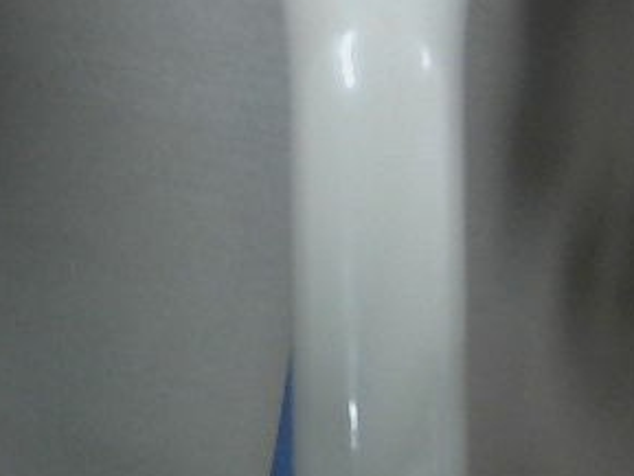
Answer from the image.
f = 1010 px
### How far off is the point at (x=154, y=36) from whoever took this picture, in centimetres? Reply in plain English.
Roughly 24 centimeters from the viewpoint.

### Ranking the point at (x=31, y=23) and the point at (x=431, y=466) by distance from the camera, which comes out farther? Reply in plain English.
I'd go with the point at (x=31, y=23).

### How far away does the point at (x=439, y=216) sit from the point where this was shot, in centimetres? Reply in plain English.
14 centimeters from the camera.

